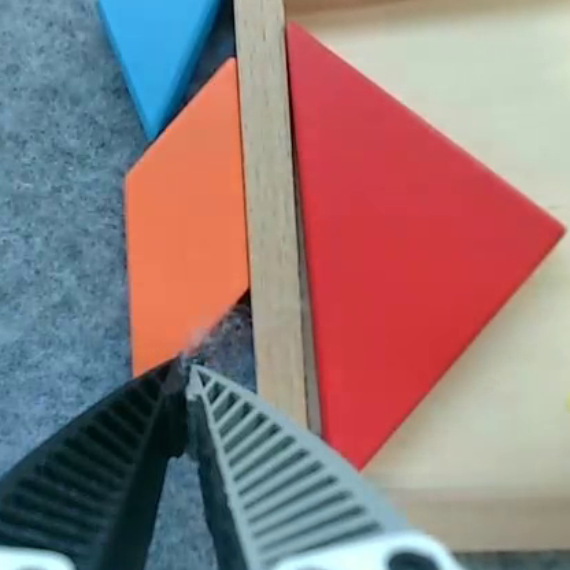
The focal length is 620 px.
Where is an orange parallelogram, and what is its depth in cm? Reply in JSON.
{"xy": [185, 228], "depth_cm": 12.4}
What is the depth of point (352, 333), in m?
0.119
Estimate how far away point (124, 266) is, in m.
0.134
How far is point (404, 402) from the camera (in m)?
0.117
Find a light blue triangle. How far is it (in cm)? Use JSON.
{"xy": [170, 23], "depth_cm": 12.9}
